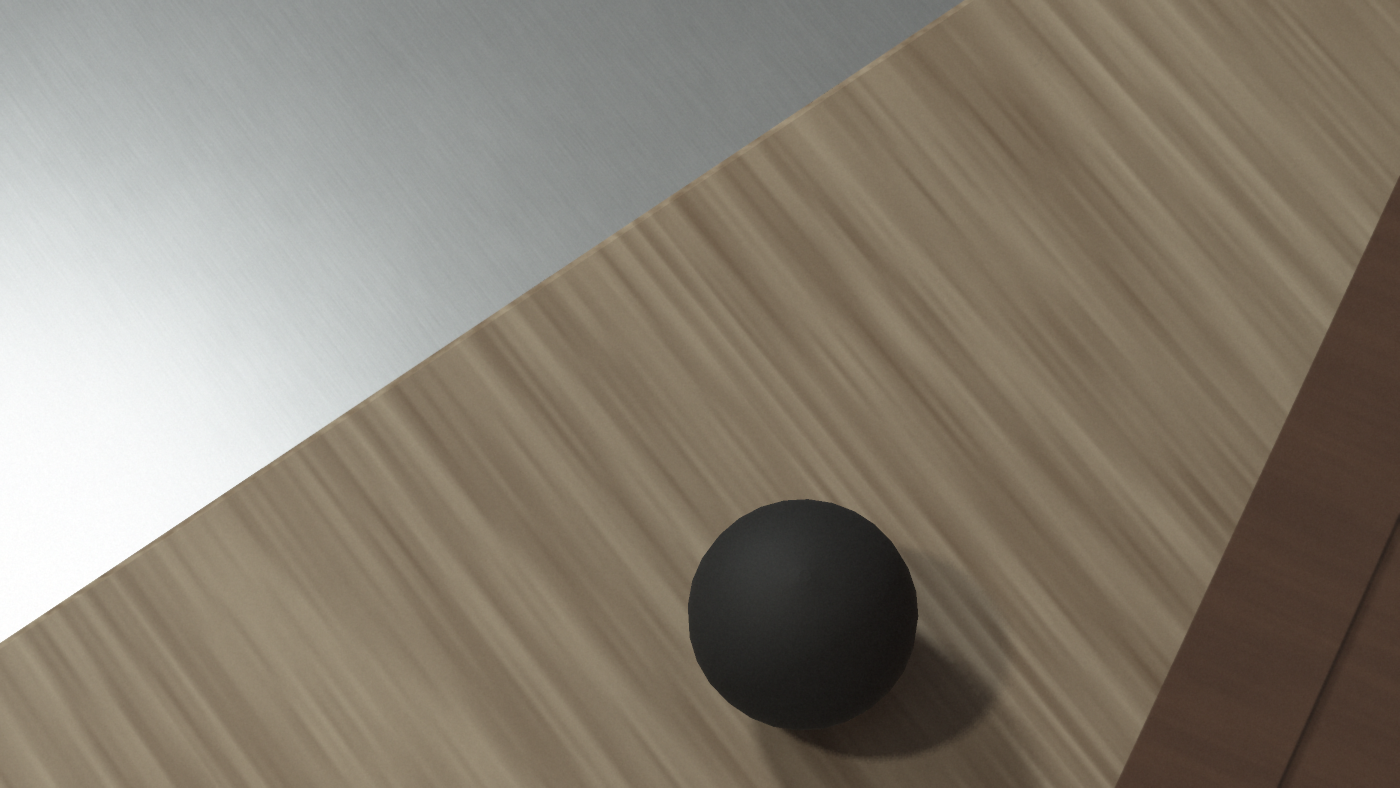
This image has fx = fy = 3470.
Order the point at [805, 612] and the point at [1155, 754] by distance to the camera: which is closest?
The point at [1155, 754]
Estimate the distance that separates the point at [1358, 361] and the ball located at [802, 614].
29 centimeters
If you measured from the camera, would the point at [1358, 361] or the point at [953, 411] be closer?
The point at [1358, 361]
Is the point at [764, 574] farther from the camera than the point at [291, 95]? Return a boolean.
False
